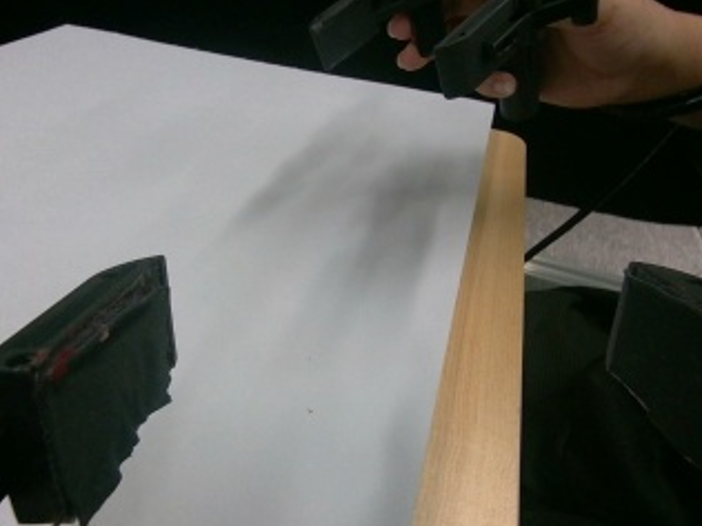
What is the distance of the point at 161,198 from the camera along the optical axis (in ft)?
1.01

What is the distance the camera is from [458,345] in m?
0.26

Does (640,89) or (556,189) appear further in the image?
(556,189)

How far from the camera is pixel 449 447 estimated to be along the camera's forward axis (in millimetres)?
212

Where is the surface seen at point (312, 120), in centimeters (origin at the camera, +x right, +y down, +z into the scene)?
(-3.4, -12.4, 42.3)

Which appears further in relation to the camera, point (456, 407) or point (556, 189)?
point (556, 189)

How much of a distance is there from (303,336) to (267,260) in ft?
0.19

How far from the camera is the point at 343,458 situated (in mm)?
185

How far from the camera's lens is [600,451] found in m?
0.21

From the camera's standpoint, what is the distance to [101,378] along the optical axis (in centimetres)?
6.7

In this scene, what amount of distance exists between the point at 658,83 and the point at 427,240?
0.17m

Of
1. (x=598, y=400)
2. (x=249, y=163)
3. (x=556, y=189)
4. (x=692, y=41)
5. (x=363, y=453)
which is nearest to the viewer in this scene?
(x=363, y=453)

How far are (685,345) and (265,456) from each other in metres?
0.15

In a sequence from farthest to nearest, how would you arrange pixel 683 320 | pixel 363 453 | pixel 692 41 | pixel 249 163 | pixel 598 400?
pixel 249 163
pixel 692 41
pixel 598 400
pixel 363 453
pixel 683 320

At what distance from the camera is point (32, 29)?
1259 mm

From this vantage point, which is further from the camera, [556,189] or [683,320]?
[556,189]

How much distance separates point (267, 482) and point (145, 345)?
116 mm

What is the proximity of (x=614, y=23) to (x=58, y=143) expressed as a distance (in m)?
0.37

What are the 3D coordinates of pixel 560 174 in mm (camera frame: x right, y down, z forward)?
(546, -231, 1259)

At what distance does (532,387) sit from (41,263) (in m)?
0.27

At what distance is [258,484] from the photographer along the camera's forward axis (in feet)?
0.57

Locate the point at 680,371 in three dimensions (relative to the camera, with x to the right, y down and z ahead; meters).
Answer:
(0.050, 0.017, 0.073)

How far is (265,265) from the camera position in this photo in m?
0.27
